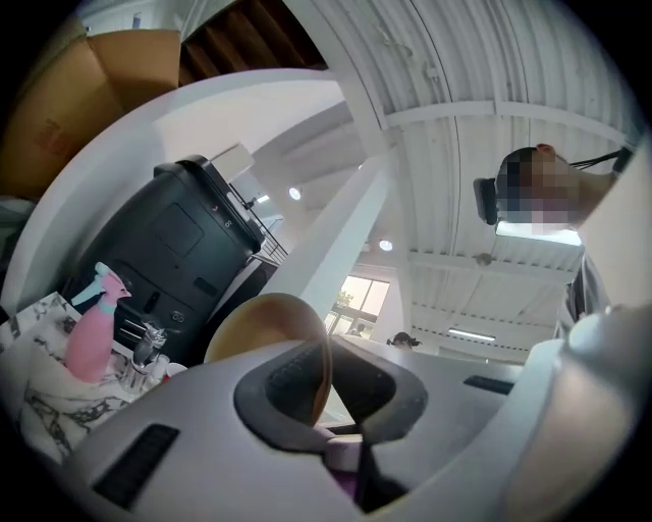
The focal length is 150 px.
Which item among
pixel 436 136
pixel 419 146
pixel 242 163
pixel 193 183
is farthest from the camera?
pixel 242 163

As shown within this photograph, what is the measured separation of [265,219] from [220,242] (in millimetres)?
5568

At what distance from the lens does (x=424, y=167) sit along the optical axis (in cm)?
130.6

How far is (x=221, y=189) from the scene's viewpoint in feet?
1.428

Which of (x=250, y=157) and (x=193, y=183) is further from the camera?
(x=250, y=157)

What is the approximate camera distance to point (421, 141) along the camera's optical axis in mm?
1120

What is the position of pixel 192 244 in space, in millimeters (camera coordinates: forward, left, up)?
(435, 459, 59)

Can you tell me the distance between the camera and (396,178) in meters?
1.393

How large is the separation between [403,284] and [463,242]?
1325 millimetres

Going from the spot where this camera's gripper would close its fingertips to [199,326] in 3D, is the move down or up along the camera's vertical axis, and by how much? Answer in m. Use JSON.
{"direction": "down", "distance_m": 0.224}

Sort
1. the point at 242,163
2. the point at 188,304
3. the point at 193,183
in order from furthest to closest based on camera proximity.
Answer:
the point at 242,163, the point at 188,304, the point at 193,183

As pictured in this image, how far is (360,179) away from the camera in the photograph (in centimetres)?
99.2

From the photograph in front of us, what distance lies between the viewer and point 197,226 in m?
0.440

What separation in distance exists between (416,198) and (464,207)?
0.573 m

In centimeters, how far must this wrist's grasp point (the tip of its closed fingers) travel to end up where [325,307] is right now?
54.0

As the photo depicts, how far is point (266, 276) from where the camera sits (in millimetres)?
880

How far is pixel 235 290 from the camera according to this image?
2.797ft

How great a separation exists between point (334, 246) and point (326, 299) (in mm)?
224

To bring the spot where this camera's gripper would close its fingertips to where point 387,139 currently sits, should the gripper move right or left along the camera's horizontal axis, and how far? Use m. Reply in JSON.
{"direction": "right", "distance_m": 0.572}

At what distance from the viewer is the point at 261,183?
471.2 centimetres

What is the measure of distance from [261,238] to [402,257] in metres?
2.118

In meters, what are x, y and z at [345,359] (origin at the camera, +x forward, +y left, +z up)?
(0.086, -0.013, -0.061)

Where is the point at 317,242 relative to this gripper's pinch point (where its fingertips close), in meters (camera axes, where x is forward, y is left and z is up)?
(0.585, 0.042, 0.140)

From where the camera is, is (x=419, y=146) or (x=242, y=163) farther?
(x=242, y=163)

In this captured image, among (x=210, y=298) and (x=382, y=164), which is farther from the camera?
(x=382, y=164)

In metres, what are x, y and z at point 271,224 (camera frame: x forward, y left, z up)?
(5.586, 2.020, 1.384)

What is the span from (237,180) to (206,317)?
568.6cm
